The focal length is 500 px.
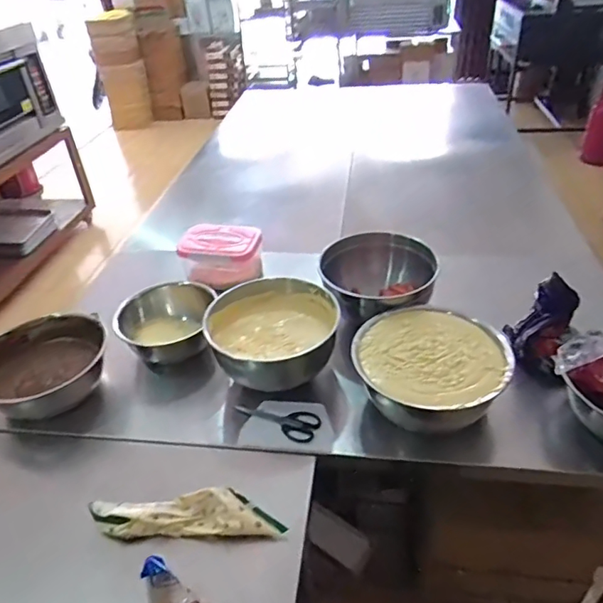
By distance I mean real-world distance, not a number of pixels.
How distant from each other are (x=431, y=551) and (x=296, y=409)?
0.749 metres

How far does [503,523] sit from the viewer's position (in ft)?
4.059

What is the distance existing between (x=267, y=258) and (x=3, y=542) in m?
0.946

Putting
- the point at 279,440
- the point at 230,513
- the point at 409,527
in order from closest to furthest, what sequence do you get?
the point at 230,513, the point at 279,440, the point at 409,527

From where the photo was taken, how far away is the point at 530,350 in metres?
1.080

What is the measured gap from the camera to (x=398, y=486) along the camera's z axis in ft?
4.718

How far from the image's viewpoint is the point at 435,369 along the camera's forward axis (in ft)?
3.167

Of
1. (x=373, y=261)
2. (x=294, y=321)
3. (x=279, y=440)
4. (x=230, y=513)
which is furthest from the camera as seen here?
(x=373, y=261)

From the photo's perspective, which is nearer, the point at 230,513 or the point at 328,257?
the point at 230,513

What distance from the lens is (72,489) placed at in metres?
1.032

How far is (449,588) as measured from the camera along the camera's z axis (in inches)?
57.04

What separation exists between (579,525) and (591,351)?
44.5 centimetres

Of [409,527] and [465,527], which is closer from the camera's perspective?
[465,527]

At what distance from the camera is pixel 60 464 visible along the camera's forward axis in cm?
108.4

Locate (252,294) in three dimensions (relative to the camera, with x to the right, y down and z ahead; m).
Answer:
(-0.114, -0.016, 1.160)

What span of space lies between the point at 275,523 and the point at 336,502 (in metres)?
0.732

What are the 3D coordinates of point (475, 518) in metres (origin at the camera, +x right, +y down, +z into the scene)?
(0.440, 0.548, 1.273)

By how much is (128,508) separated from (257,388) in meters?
0.340

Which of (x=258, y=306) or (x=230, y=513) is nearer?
(x=230, y=513)

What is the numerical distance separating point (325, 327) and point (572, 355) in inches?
19.26

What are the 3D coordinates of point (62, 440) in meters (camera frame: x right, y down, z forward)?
(-0.533, 0.309, 1.119)

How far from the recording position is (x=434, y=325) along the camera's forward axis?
1062 millimetres

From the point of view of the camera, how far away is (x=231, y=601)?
831 millimetres
